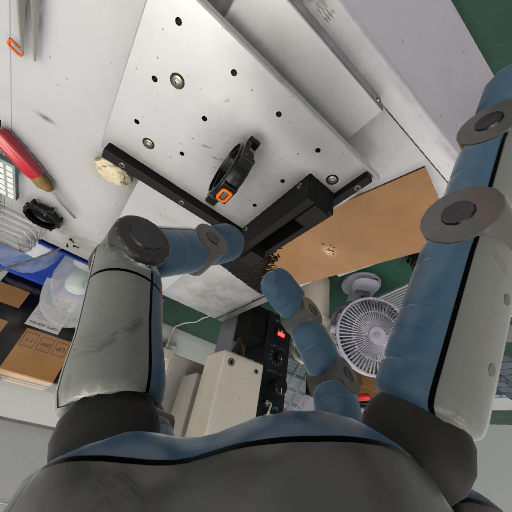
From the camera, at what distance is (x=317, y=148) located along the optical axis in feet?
0.652

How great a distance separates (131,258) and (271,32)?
0.561 ft

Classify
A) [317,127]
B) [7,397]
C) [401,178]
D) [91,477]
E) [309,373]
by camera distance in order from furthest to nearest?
1. [7,397]
2. [401,178]
3. [317,127]
4. [309,373]
5. [91,477]

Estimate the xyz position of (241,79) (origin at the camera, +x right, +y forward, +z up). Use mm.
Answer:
(-9, 166, 107)

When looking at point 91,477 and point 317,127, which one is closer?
point 91,477

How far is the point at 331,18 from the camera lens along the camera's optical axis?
170 mm

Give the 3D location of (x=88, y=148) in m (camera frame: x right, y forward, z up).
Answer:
(-0.172, 0.281, 0.110)

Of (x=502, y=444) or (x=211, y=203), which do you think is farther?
(x=502, y=444)

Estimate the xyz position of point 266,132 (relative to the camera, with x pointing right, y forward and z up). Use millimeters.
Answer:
(7, 190, 85)

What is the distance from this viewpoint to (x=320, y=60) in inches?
6.70

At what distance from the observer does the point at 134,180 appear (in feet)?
1.002

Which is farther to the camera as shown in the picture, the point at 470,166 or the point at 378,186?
the point at 378,186

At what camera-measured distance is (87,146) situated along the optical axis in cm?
28.0

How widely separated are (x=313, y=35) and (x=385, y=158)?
11.7 centimetres

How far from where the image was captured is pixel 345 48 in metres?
0.181

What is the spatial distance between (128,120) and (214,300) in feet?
1.169

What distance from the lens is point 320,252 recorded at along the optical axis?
1.128 feet

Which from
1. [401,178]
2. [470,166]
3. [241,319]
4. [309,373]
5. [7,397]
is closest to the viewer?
[470,166]

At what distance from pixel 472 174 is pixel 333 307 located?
0.701 m

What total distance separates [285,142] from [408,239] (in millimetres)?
192

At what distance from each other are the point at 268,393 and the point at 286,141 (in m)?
0.396

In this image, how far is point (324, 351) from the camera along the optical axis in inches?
4.27

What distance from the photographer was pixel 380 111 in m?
0.187
